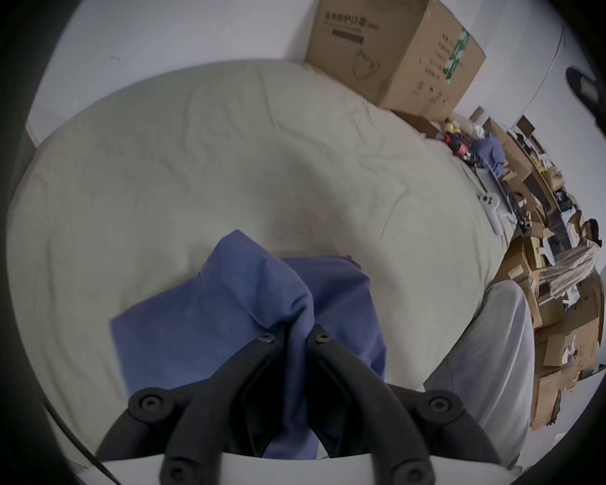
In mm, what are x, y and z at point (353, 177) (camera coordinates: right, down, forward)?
(84, -108, 305)

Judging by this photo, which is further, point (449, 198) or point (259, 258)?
point (449, 198)

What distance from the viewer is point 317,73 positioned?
2.003ft

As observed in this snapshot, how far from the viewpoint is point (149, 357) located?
5.04 inches

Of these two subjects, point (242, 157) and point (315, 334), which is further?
point (242, 157)

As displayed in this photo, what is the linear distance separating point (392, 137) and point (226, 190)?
17.14 inches

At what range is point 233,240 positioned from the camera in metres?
0.14

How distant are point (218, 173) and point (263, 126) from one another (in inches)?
5.83

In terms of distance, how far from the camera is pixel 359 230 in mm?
258

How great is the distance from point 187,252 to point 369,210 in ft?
0.82

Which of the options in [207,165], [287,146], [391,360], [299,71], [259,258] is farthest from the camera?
[299,71]

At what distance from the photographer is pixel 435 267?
0.26 metres

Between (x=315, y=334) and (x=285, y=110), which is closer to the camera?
(x=315, y=334)

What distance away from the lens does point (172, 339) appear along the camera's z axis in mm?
144

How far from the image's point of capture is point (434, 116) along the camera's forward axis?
25.25 inches

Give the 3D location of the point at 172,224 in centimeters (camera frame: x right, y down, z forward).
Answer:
(-15.9, -2.1, 20.3)

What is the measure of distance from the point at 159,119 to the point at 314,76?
592 mm

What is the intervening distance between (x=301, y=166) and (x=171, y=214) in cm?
20.0

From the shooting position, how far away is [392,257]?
25.1 centimetres

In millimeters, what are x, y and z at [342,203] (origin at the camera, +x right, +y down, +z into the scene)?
(57, -56, 273)

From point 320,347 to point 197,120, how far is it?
16.96 inches

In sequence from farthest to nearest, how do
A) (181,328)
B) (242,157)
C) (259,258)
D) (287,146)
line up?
1. (287,146)
2. (242,157)
3. (181,328)
4. (259,258)

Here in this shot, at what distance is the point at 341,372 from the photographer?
6.4 centimetres
